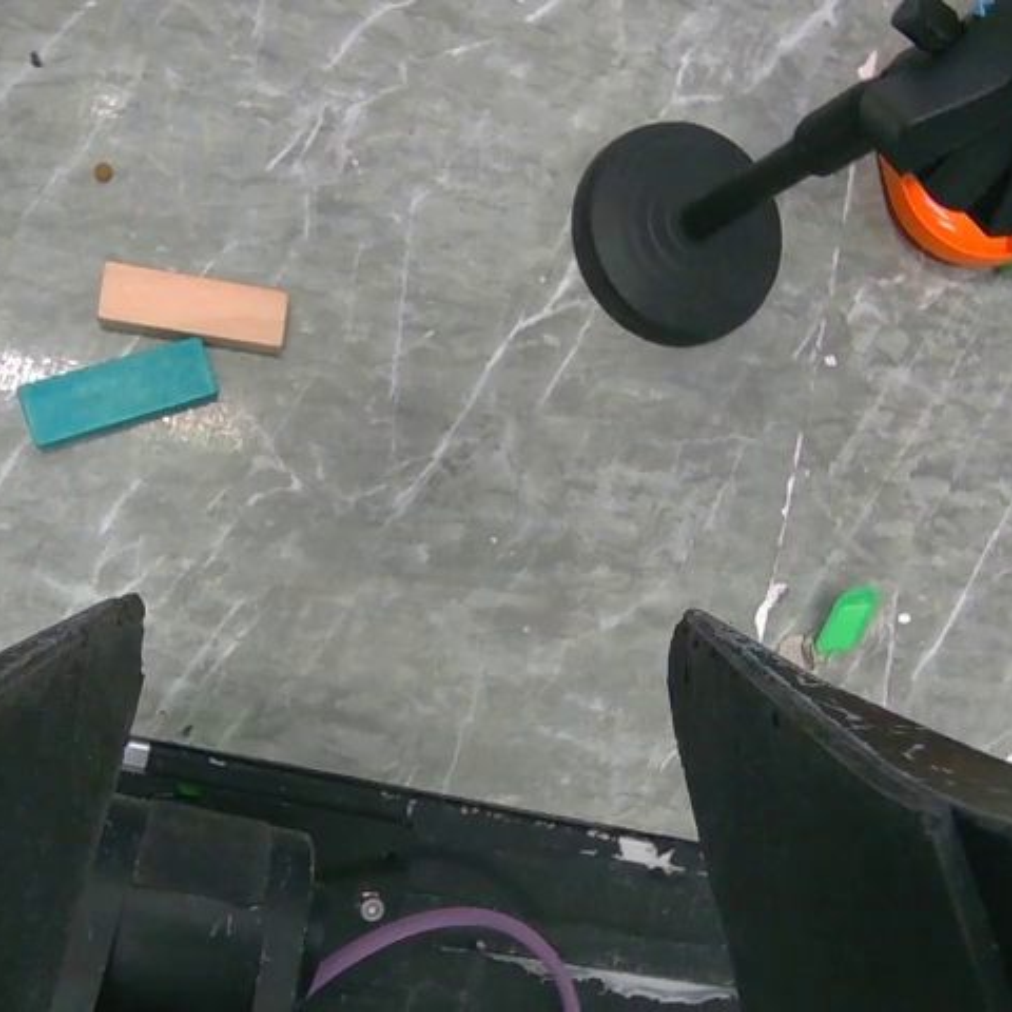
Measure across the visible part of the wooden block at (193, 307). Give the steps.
Real size ~ 7.6 cm
Edge pixels: (99, 291), (286, 323)
Size in pixels = sqrt((286 - 99)**2 + (323 - 291)**2) = 190 px
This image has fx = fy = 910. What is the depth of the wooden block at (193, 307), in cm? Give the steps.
Distance from the camera = focal length * real size / size in pixels = 910 * 7.6 / 190 = 36.4 cm
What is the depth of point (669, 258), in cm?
43.4
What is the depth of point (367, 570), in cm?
40.7
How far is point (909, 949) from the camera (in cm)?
7.2
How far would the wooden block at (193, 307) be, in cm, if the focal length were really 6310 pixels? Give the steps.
Distance from the camera = focal length * real size / size in pixels = 6310 * 7.6 / 190 = 252.4 cm
